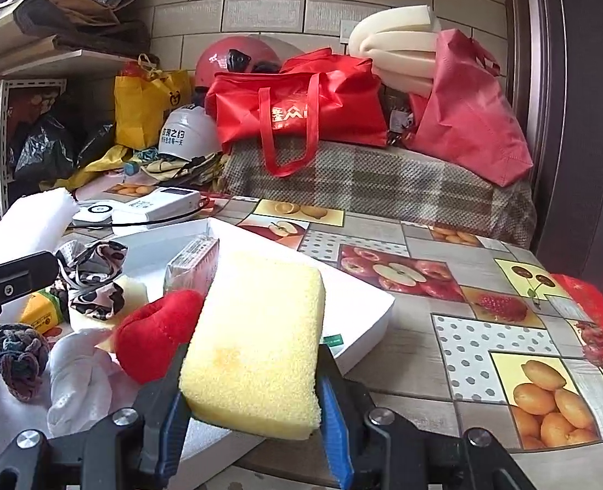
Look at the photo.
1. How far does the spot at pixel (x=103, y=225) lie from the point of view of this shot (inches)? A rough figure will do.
17
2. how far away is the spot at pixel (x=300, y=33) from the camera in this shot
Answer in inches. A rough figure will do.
37
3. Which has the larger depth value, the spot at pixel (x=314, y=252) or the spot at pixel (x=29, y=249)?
spot at pixel (x=314, y=252)
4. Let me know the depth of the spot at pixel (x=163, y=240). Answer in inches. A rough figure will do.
14
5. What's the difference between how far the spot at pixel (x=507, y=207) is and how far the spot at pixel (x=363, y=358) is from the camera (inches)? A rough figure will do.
15
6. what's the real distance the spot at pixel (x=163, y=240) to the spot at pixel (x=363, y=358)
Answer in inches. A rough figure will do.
10
